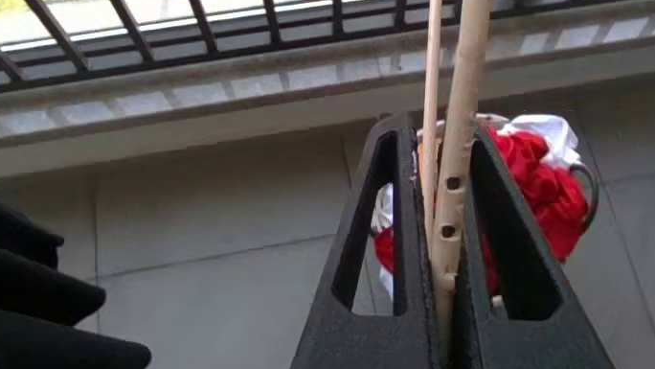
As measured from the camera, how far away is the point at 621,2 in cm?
131.1

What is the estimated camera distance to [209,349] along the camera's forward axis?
1.411 metres

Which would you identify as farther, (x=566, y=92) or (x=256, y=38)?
(x=566, y=92)

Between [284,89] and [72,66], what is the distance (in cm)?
42.0

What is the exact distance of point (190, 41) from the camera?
4.202 ft

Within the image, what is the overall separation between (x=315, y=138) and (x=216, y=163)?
0.247 metres

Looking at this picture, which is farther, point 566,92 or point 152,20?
point 566,92

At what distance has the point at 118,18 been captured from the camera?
1.223 metres

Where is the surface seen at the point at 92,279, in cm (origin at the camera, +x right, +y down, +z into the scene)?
(-52.9, 21.3, 147.3)

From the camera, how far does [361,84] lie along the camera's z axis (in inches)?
51.46

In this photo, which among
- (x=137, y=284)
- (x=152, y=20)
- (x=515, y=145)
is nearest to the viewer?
(x=515, y=145)

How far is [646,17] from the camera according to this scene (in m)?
1.317

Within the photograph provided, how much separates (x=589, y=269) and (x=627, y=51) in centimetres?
51.6

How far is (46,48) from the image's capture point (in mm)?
1277

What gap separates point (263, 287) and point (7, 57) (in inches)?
27.60

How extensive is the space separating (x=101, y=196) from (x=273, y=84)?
1.749ft

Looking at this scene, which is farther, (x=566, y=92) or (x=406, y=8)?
(x=566, y=92)

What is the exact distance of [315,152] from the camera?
1.542 metres

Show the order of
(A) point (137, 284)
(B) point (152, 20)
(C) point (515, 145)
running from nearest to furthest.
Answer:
(C) point (515, 145)
(B) point (152, 20)
(A) point (137, 284)

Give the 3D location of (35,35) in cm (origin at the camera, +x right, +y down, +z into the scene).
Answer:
(-55.7, -28.7, 123.3)

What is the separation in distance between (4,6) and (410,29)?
29.99 inches

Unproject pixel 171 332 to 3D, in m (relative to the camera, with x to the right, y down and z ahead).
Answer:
(-0.339, 0.324, 1.428)

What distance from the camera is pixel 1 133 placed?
4.240 ft
